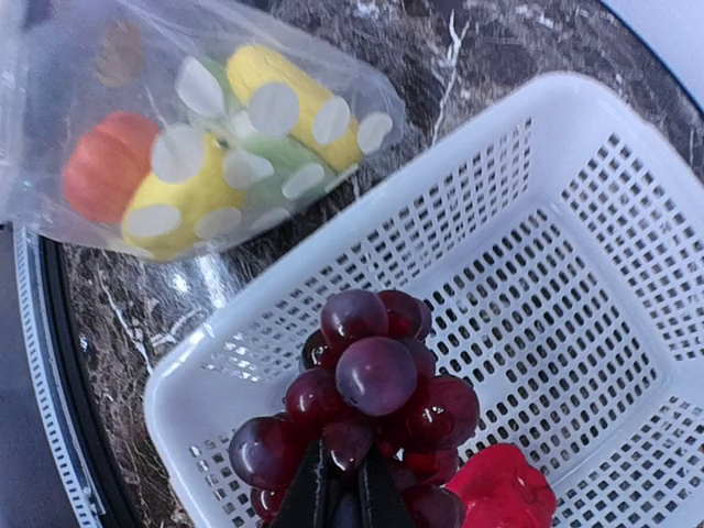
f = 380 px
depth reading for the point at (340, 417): 9.4 cm
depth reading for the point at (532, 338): 25.0 cm
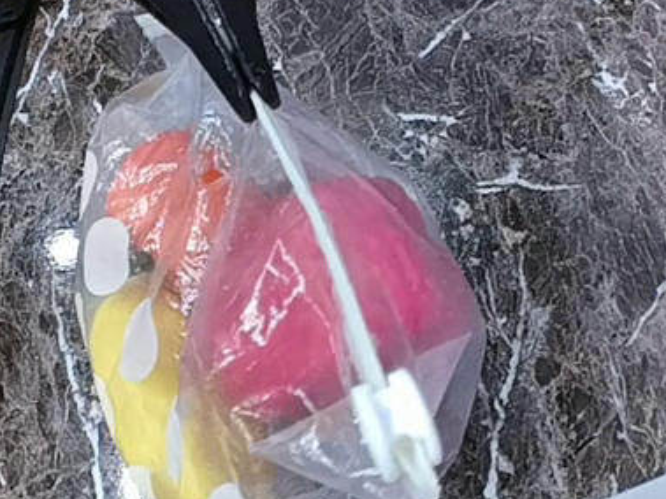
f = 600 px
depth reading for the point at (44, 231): 38.7 cm
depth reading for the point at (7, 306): 36.8 cm
